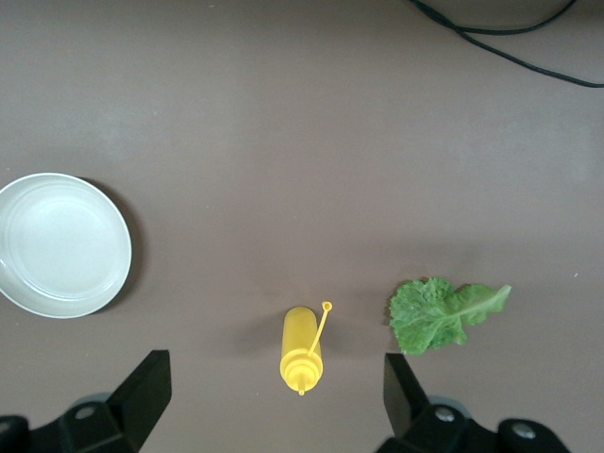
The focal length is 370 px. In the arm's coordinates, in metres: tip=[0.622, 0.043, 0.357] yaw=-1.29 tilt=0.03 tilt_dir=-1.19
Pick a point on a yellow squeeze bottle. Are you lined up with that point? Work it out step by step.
Yellow squeeze bottle: at (300, 367)
Where the gripper would land: (288, 241)
Offset right in the picture: about 0.012 m
Offset up in the picture: about -0.117 m
Picture right, in the arm's axes = (cos(yaw), sin(yaw)) = (cos(-1.29), sin(-1.29)) = (0.277, -0.961)
Picture up, in the arm's axes = (-sin(yaw), cos(yaw)) = (0.961, 0.277)
Move = offset right * picture right + offset up * picture up = 0.012 * (0.277, -0.961) + (-0.117) * (0.961, 0.277) = (-0.109, -0.044) m
New position = tip + move = (0.622, 0.043) + (-0.109, -0.044) = (0.513, -0.001) m
Distance to move = sqrt((-0.109)^2 + (-0.044)^2) = 0.118 m
Lined up (within 0.02 m)? 0.118 >= 0.02, so no
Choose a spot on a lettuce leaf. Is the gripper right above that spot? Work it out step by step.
Lettuce leaf: at (428, 311)
Where the gripper would land: (288, 241)
Offset right in the picture: about 0.201 m
Offset up in the picture: about -0.106 m
Picture right, in the arm's axes = (cos(yaw), sin(yaw)) = (cos(-1.29), sin(-1.29)) = (0.277, -0.961)
Picture up, in the arm's axes = (-sin(yaw), cos(yaw)) = (0.961, 0.277)
Move = offset right * picture right + offset up * picture up = 0.201 * (0.277, -0.961) + (-0.106) * (0.961, 0.277) = (-0.046, -0.223) m
New position = tip + move = (0.622, 0.043) + (-0.046, -0.223) = (0.576, -0.180) m
Distance to move = sqrt((-0.046)^2 + (-0.223)^2) = 0.228 m
Lined up (within 0.02 m)? 0.228 >= 0.02, so no
